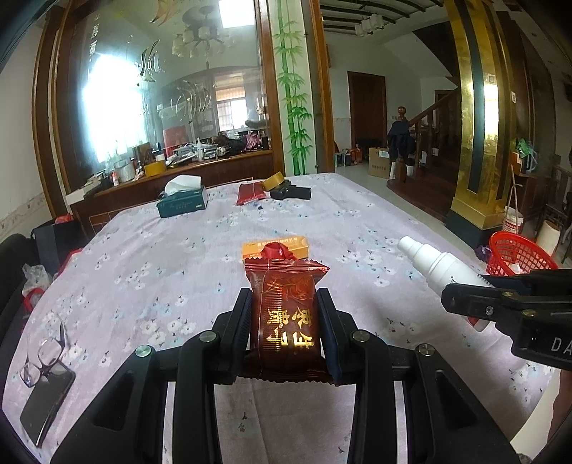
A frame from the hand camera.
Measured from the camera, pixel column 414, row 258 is 142 mm away.
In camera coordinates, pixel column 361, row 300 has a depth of 261 mm.
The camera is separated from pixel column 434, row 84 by 3270 mm.
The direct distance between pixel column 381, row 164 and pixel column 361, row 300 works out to 3547 mm.
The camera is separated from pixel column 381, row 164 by 3215 mm.
